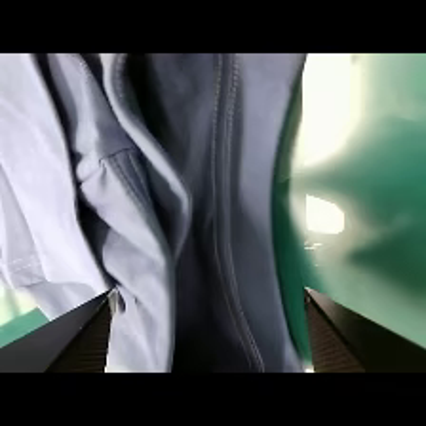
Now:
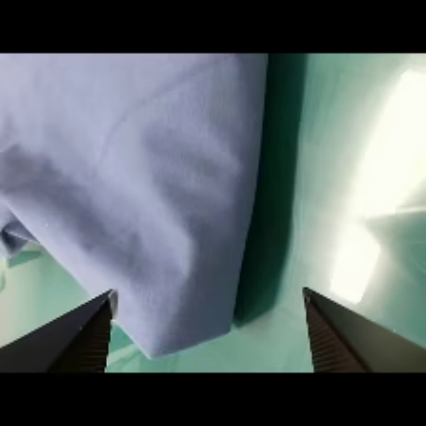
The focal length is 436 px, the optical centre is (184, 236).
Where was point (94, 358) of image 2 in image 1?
on the gripper
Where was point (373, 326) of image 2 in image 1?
on the gripper
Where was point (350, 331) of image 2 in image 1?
on the gripper
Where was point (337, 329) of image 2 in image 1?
on the gripper
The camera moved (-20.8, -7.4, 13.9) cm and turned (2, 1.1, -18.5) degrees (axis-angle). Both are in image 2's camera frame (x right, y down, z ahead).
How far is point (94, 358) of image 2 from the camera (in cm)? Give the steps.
In image 1: it moves with the camera, so can't triangulate
Depth ≈ 14.5 cm
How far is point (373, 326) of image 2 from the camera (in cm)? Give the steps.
In image 1: it moves with the camera, so can't triangulate
Depth ≈ 12.8 cm
